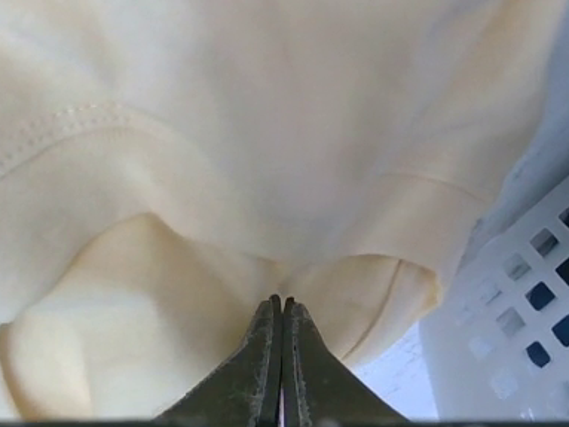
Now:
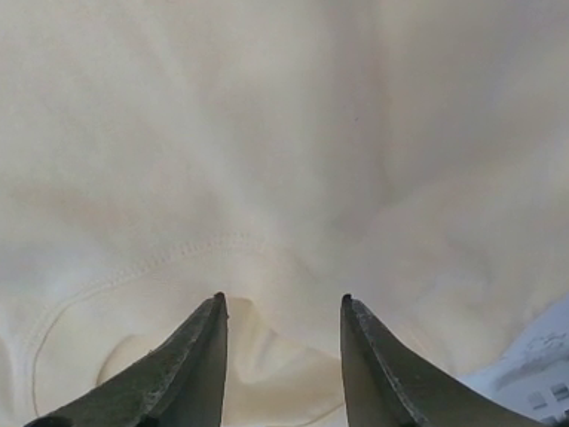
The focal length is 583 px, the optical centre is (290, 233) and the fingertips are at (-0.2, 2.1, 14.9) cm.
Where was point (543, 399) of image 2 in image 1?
[496, 285]
